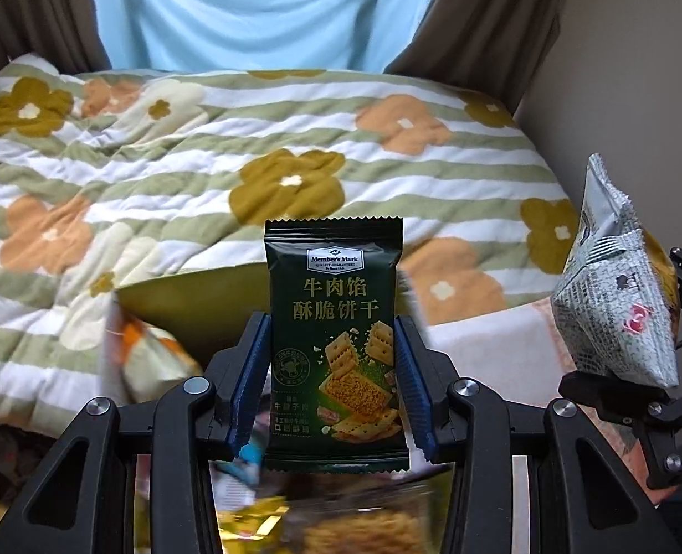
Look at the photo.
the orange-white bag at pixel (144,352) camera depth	22 cm
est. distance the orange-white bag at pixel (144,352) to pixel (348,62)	141 cm
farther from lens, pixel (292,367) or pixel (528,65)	pixel (528,65)
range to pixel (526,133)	120 cm
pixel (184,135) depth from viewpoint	79 cm
